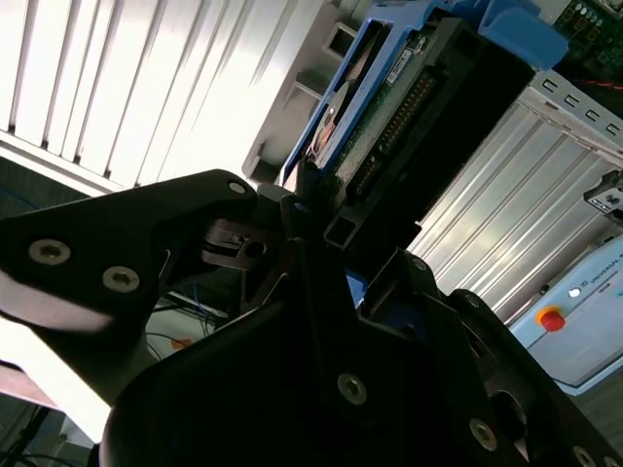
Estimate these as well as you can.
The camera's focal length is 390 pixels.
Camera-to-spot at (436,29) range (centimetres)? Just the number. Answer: 10.8
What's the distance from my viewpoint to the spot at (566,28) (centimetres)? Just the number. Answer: 38.9
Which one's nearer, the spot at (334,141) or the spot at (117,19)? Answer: spot at (334,141)
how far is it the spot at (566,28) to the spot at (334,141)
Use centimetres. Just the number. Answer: 38.4
